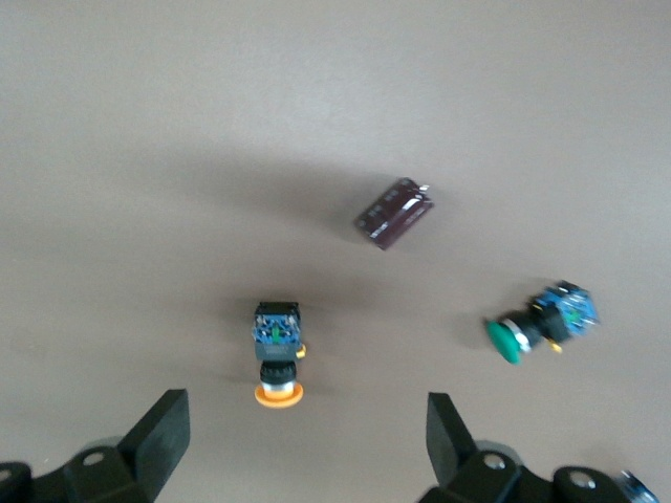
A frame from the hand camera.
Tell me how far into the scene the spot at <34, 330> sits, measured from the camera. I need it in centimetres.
About 33.2 cm
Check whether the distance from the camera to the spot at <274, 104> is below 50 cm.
Yes
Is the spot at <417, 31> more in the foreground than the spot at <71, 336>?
Yes
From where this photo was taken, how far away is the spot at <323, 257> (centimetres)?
About 32.5 cm
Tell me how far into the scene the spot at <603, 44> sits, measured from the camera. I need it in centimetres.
About 29.3 cm
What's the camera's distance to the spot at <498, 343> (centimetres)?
About 33.1 cm
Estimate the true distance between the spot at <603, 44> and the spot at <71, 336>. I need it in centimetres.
About 47.2 cm
